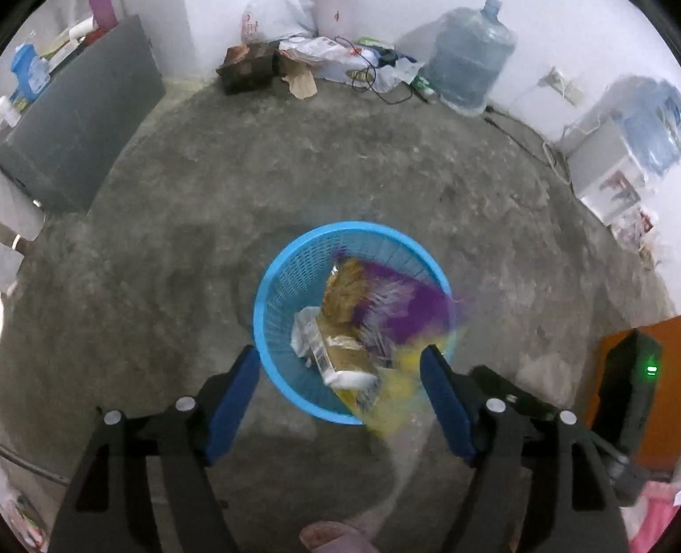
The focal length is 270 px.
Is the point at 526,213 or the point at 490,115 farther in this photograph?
the point at 490,115

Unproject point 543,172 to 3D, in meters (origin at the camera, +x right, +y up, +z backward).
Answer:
(0.687, 0.351, -0.685)

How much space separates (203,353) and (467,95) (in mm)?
1013

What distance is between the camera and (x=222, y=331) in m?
0.418

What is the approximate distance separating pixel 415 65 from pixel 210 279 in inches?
33.88

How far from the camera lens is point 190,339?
1.332ft

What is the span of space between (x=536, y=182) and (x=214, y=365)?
96.3cm

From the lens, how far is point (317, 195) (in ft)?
1.723

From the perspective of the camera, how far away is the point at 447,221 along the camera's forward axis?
1.808 ft

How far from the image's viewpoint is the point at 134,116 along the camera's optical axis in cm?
57.5

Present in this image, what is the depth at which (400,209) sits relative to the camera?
0.542 m

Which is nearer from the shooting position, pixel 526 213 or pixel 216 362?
pixel 216 362

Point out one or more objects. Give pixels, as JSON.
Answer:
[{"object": "dark grey cabinet", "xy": [76, 118]}, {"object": "gold tissue pack", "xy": [346, 322]}]

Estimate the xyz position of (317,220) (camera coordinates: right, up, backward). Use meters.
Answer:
(-0.043, 0.104, -0.507)

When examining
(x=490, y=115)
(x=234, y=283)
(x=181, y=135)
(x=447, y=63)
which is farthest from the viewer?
(x=490, y=115)

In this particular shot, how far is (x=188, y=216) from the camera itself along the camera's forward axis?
1.565 feet

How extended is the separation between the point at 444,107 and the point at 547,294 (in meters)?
0.626

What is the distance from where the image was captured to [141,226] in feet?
1.501
